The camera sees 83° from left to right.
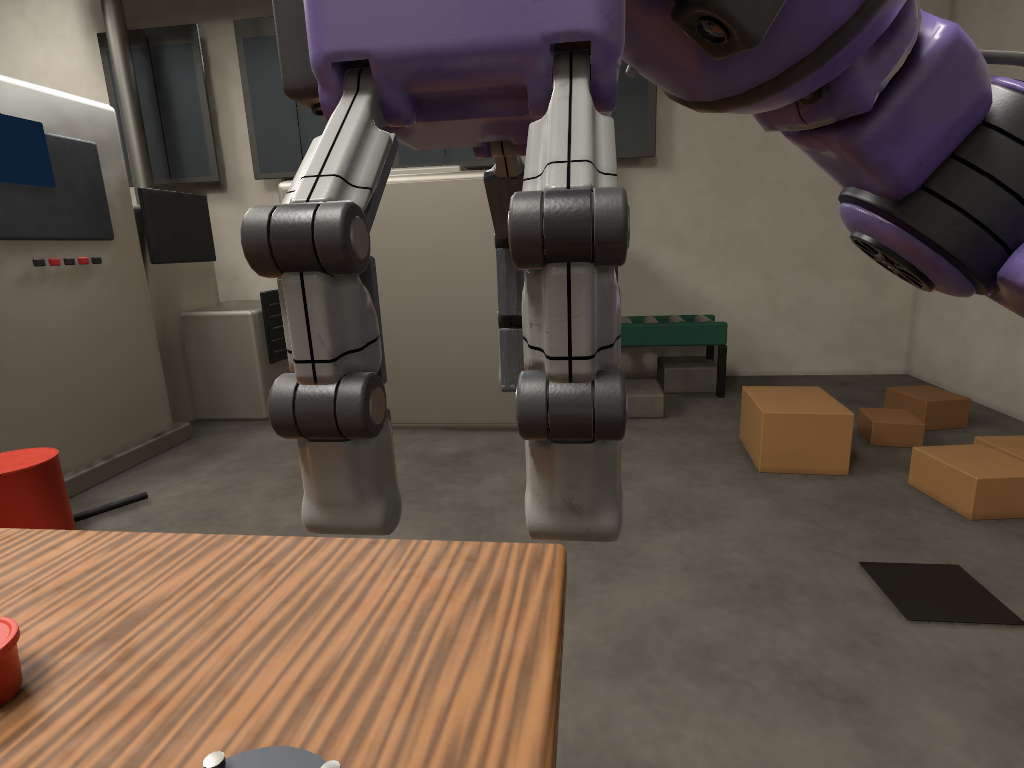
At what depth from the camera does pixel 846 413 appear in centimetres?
293.6

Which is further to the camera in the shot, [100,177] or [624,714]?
[100,177]

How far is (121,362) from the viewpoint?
3509 millimetres

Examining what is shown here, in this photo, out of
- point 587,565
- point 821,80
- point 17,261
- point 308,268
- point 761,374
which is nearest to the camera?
point 308,268

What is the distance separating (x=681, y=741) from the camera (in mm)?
1459

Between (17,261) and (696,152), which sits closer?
(17,261)

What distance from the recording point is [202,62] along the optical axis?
5065 mm

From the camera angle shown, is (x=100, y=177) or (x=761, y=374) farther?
(x=761, y=374)

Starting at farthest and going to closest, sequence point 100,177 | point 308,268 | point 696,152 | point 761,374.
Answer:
1. point 761,374
2. point 696,152
3. point 100,177
4. point 308,268

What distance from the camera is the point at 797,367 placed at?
5188 mm

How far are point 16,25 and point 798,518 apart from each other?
755.9 cm

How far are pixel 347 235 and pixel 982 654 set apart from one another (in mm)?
2303

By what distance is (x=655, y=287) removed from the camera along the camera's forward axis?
5177 mm

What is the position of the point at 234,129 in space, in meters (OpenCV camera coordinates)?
(-2.551, -2.339, 5.310)

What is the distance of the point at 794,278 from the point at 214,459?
4744mm

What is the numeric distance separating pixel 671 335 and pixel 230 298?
4.23 m

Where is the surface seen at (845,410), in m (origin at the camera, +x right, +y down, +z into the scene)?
(1.722, 0.137, 2.983)

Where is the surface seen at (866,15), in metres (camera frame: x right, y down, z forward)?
(0.128, -0.133, 0.208)

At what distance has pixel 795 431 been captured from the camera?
300.2 cm

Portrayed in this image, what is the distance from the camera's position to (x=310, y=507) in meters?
0.14

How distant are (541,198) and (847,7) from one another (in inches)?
7.02

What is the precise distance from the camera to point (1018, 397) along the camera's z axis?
377.9 centimetres

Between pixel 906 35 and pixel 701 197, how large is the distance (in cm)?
513.4
